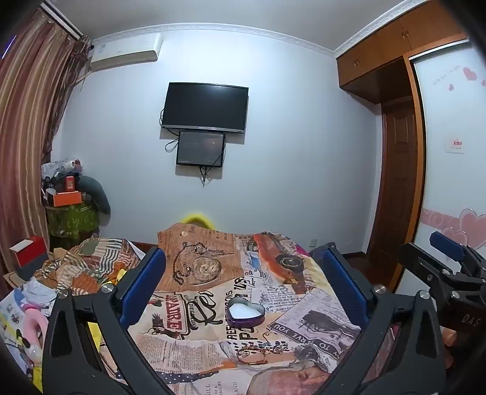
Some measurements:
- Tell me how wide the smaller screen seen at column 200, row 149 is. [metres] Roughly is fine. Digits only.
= 0.40
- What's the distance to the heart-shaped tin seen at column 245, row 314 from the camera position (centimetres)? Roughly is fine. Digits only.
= 41
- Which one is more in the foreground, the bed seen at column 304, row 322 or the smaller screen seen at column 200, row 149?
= bed
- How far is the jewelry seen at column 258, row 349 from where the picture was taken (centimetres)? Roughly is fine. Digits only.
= 29
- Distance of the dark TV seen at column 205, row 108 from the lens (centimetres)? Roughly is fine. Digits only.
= 146
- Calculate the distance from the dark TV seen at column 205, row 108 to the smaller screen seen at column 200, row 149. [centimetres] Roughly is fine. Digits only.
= 37
